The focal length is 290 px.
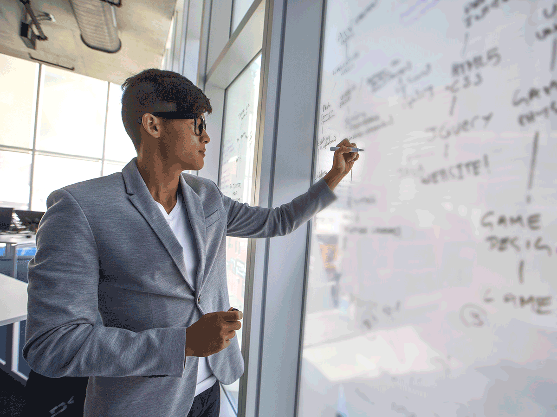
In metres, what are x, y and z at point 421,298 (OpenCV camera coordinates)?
(0.30, 0.19, 0.61)

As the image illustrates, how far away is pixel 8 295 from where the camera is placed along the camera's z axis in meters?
1.69

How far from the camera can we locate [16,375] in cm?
213

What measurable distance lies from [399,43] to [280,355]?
1.04 m

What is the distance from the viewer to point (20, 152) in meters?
7.05

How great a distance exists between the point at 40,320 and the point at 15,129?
9.05 meters

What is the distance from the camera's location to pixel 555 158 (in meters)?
0.42

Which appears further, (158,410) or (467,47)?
(158,410)

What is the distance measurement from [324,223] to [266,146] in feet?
1.12

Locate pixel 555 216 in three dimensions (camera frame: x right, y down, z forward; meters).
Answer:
(0.40, 0.01, 0.42)

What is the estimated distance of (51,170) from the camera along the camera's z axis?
745 cm

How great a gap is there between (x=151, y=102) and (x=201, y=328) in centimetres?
62

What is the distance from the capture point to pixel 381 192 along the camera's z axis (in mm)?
716

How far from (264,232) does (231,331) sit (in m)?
0.39

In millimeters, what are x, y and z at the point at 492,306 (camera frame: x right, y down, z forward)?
(362, 165, 486)

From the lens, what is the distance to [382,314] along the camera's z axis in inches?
27.3

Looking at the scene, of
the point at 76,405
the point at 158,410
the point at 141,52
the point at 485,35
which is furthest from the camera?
the point at 141,52

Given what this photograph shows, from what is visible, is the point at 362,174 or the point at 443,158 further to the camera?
the point at 362,174

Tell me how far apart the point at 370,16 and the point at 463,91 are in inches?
15.6

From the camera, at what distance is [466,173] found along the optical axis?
530 mm

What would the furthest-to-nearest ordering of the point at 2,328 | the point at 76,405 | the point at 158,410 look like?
the point at 2,328 > the point at 76,405 > the point at 158,410

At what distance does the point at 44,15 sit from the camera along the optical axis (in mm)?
4816
